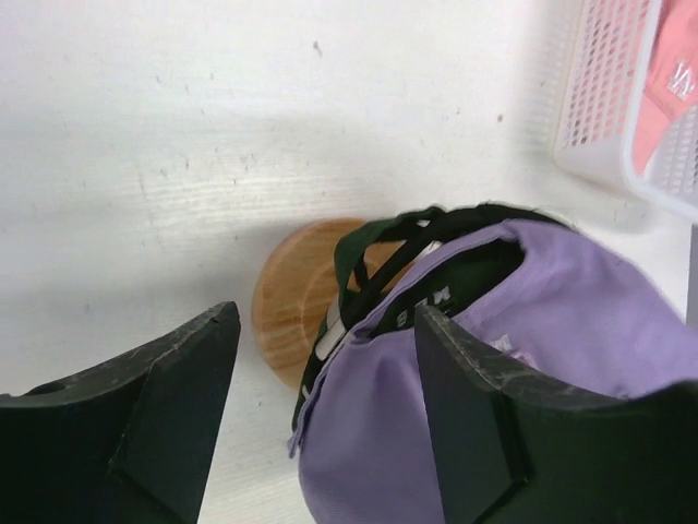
<question>From the viewpoint of this shot, is pixel 167,461 under 0.068 m away?</question>
<answer>no</answer>
<question>is pixel 530,273 further away than 0.084 m from cam</question>
<answer>yes</answer>
<question>Looking at this photo, would you say pixel 118,223 is nearer to the camera than pixel 85,433?</question>
<answer>no</answer>
<question>Of pixel 603,454 and pixel 238,497, which has the smaller depth?</question>
<answer>pixel 603,454</answer>
